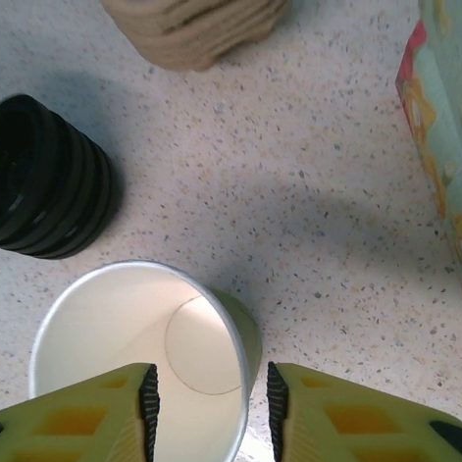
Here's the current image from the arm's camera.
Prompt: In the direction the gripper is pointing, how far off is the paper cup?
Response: The paper cup is 9.2cm ahead.

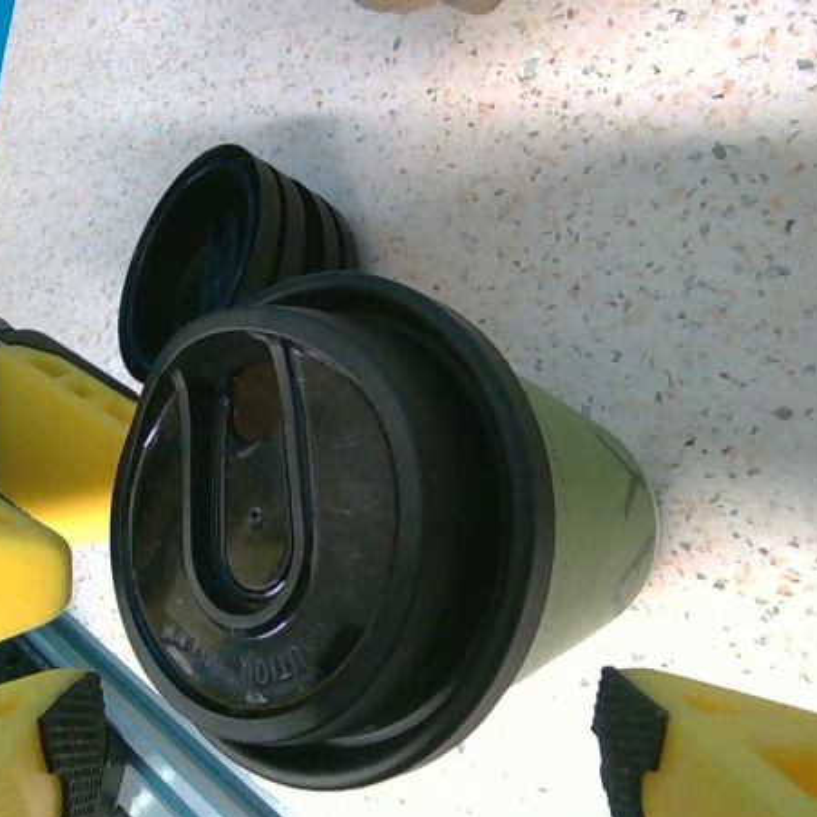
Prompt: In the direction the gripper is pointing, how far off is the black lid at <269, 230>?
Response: The black lid at <269, 230> is 16.4cm ahead.

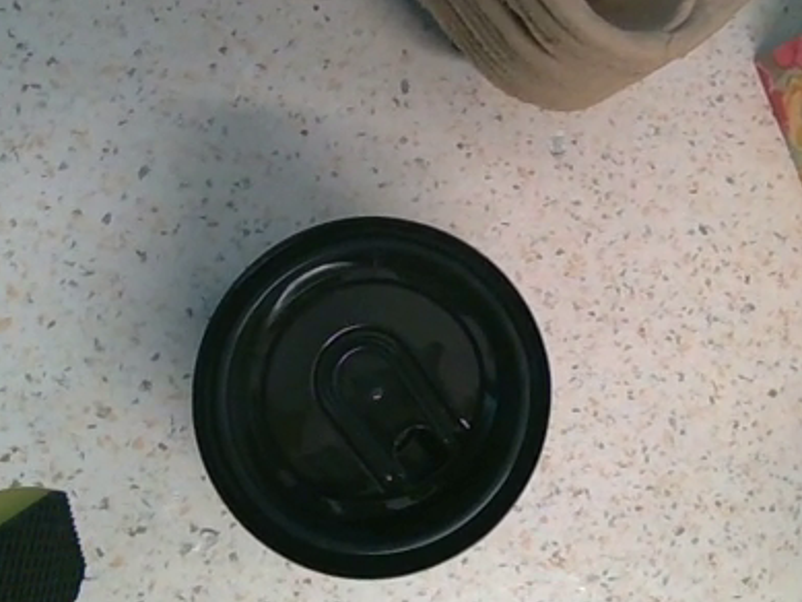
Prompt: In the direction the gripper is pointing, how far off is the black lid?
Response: The black lid is 11.3cm ahead.

